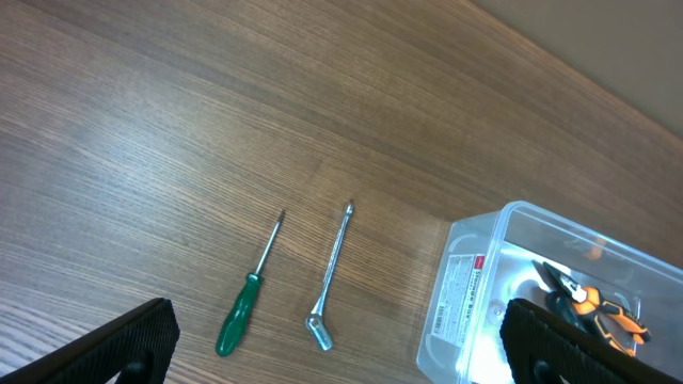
To reach the white label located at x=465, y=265, the hand has to go right.
With respect to the gripper tips, the lateral displacement of the wrench is 2.6 cm to the left.
The lateral and vertical move bringing the gripper in line with the screwdriver is 9.5 cm to the left and 16.9 cm down.
The white label lies ahead of the gripper tips, along the gripper axis, by 18.6 cm.
